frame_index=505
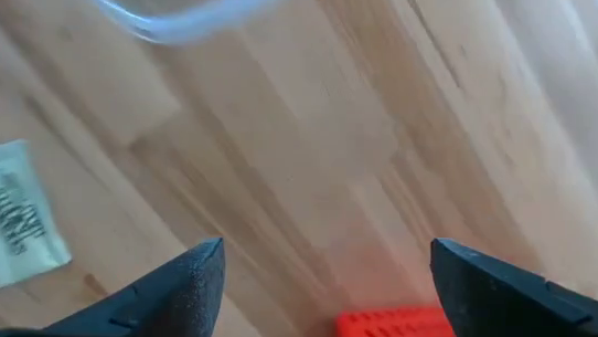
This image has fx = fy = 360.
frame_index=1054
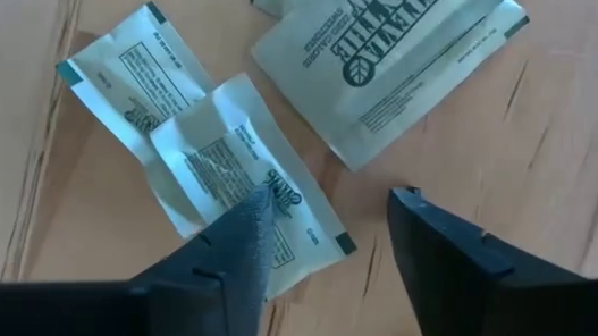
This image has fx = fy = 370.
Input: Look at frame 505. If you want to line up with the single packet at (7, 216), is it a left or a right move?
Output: left
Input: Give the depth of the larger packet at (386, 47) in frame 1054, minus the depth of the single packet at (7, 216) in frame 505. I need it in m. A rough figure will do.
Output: -0.07m
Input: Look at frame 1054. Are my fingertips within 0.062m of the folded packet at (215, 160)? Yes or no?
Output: yes
